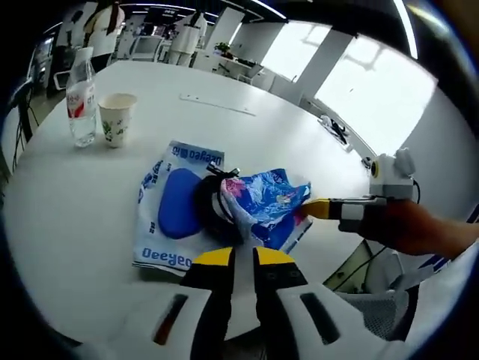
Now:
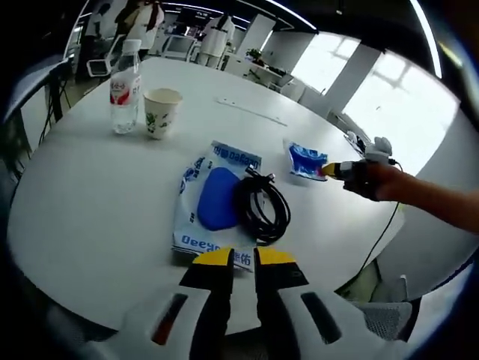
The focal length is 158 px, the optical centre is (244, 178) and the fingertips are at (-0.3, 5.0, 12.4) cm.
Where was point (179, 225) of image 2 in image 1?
[139, 237]
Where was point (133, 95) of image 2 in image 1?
[88, 105]
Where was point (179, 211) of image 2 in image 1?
[139, 222]
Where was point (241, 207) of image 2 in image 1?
[204, 210]
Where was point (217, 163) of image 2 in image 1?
[177, 164]
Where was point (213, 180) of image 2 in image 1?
[173, 183]
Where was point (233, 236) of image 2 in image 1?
[197, 243]
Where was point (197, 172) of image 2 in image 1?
[156, 177]
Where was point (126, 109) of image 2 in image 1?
[83, 121]
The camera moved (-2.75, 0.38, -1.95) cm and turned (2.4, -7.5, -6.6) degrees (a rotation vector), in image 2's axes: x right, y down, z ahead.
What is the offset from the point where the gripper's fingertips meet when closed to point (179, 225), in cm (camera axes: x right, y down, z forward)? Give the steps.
Match in image 1: (139, 237)
Lens distortion: too large to triangulate
Estimated depth ≈ 17.1 cm
Right of the camera ≈ -7.7 cm
Down from the camera ≈ 5.5 cm
From the fingertips = (right, down, depth) - fingertips = (-7.7, 5.5, 17.1) - (-0.3, 5.0, 12.4) = (-7.4, 0.5, 4.7) cm
Would closing now pinch that exact spot? no
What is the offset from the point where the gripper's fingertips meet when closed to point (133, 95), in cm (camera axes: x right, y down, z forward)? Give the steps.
Match in image 1: (88, 105)
Lens distortion: too large to triangulate
Estimated depth ≈ 18.8 cm
Right of the camera ≈ -18.5 cm
Down from the camera ≈ -13.8 cm
From the fingertips = (right, down, depth) - fingertips = (-18.5, -13.8, 18.8) - (-0.3, 5.0, 12.4) = (-18.2, -18.8, 6.4) cm
Would closing now pinch that exact spot? no
